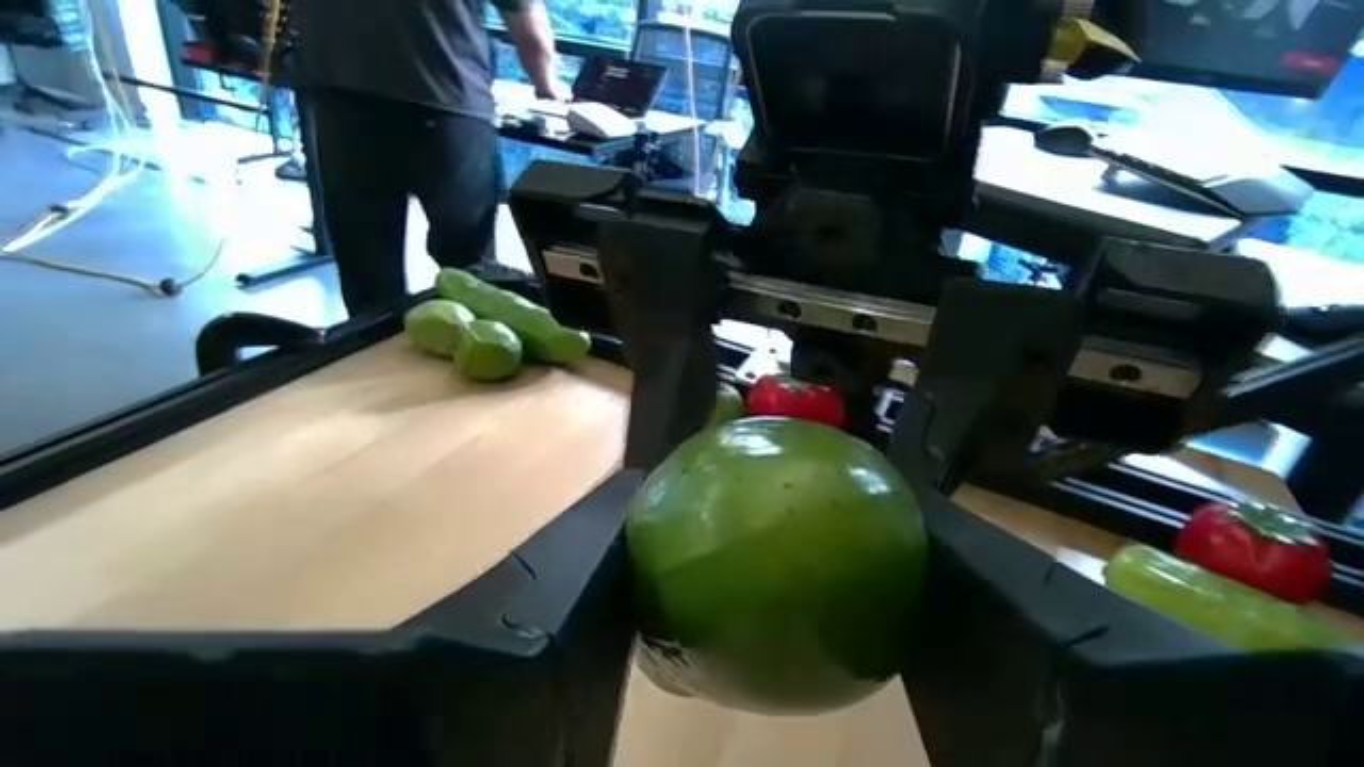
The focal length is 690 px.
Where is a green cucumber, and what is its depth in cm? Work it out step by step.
Pixel: (518, 309)
Edge pixels: (441, 273), (580, 358)
Size in the image = √((580 − 441)² + (358 − 273)²) = 163 px
Physical size ≈ 14.6 cm
Distance from the camera = focal length × physical size / size in the image = 690 × 14.6 / 163 = 61.8 cm
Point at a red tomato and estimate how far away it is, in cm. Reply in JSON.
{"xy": [1252, 542], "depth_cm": 38.6}
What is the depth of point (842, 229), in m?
0.176
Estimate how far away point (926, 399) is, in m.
0.146
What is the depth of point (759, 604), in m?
0.079
